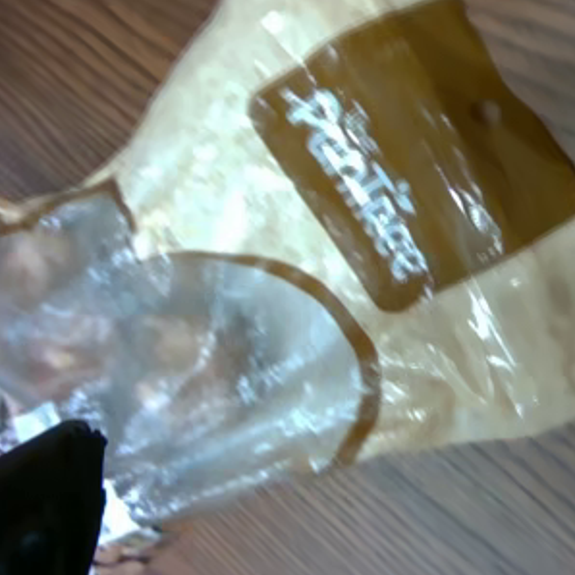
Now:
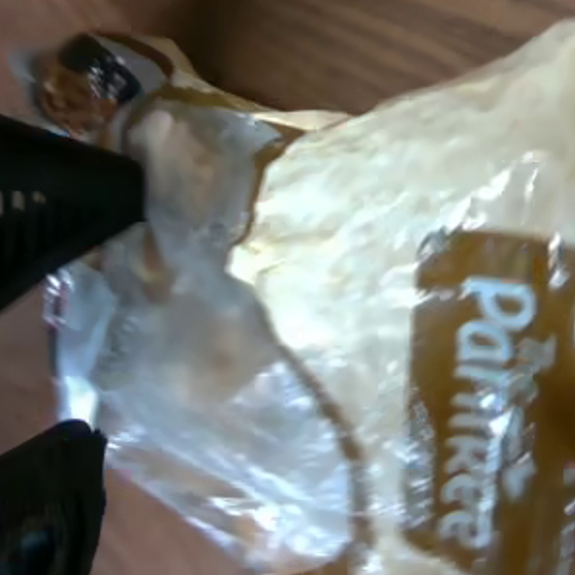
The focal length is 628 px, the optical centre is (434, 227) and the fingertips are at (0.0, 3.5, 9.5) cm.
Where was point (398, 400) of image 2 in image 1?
[311, 220]
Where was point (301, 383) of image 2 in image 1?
[242, 265]
